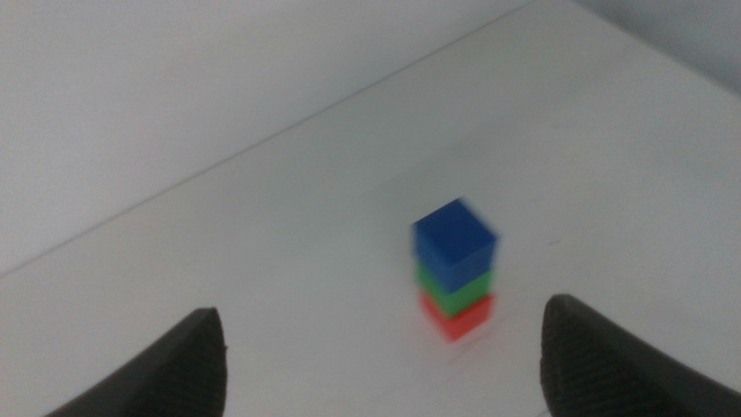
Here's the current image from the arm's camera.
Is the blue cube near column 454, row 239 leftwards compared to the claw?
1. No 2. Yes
1. No

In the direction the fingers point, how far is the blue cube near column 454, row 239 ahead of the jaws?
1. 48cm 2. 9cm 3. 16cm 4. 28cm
4. 28cm

